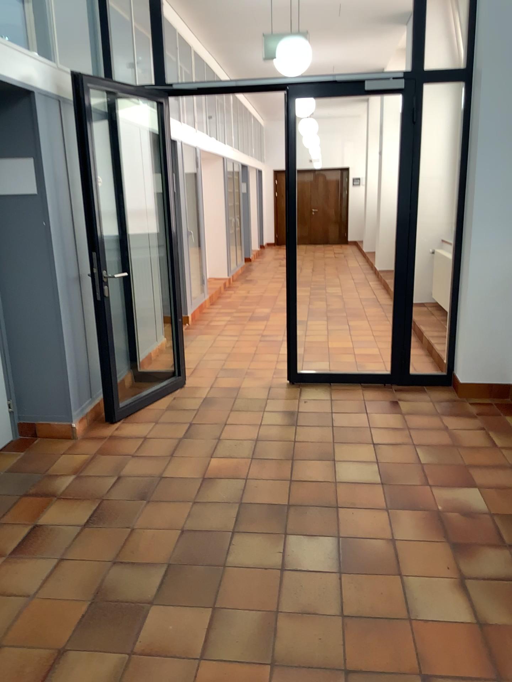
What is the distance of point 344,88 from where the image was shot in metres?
4.07

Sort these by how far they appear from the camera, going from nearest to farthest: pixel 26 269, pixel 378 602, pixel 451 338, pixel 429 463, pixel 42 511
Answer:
pixel 378 602 → pixel 42 511 → pixel 429 463 → pixel 26 269 → pixel 451 338

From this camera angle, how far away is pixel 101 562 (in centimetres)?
244

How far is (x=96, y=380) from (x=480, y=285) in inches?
111

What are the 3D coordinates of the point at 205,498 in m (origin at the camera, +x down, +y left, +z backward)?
(0.85, 0.26, -2.92)

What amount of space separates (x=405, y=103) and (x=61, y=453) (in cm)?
342

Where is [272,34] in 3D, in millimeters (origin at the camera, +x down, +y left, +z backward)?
(-2350, -134, -4434)

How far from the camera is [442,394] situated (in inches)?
166

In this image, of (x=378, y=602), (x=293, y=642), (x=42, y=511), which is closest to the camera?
(x=293, y=642)

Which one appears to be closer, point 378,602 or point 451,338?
point 378,602

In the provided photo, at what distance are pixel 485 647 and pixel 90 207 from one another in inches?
124

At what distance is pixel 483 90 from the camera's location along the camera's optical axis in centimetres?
376

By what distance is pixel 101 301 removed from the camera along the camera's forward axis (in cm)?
380

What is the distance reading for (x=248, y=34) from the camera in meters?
4.53

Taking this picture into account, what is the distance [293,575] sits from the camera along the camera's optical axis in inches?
91.8

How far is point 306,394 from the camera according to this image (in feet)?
14.1

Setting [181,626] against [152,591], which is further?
[152,591]

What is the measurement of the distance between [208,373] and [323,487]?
2045mm

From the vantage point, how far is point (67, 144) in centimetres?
353

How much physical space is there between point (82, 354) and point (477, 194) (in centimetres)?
293

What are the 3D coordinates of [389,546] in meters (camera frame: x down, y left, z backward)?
(0.94, -0.59, -2.50)

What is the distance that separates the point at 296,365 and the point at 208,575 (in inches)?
103

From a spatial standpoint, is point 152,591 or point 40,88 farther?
point 40,88
